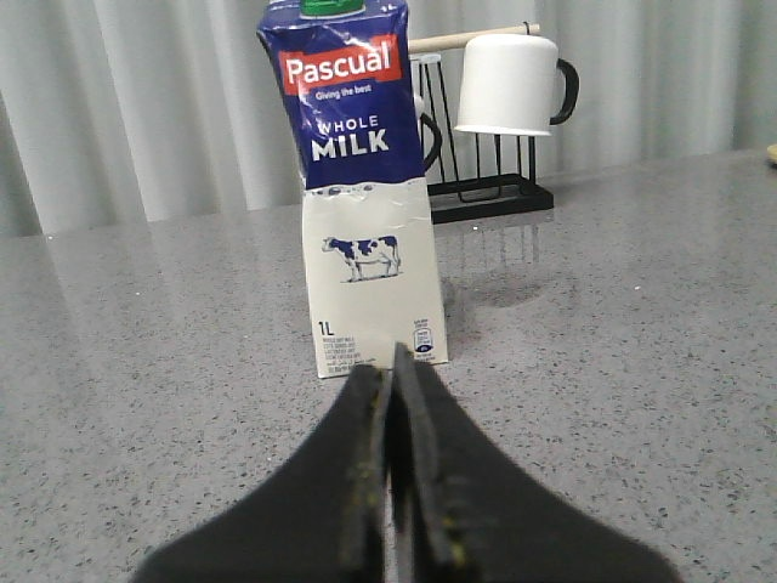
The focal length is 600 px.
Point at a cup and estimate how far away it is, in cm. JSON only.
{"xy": [508, 78], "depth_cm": 54.2}
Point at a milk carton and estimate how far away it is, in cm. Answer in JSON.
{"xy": [338, 51], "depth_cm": 27.5}
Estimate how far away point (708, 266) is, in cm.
43.0
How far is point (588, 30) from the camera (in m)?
0.74
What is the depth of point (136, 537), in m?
0.24
